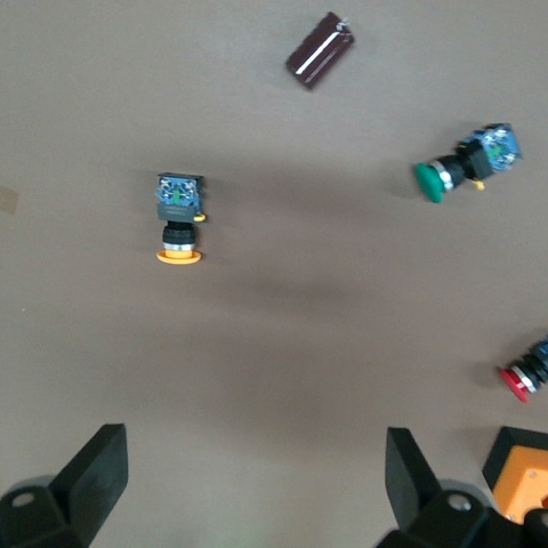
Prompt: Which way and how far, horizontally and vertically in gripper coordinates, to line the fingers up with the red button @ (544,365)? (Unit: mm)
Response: right by 263 millimeters, down by 59 millimeters

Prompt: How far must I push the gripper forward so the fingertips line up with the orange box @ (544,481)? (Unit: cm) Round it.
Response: approximately 24 centimeters

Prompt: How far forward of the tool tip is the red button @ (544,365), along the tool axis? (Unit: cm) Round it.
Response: approximately 26 centimeters

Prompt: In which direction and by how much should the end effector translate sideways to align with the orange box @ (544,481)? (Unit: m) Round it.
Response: right by 0.26 meters

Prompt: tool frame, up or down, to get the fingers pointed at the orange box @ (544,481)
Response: down

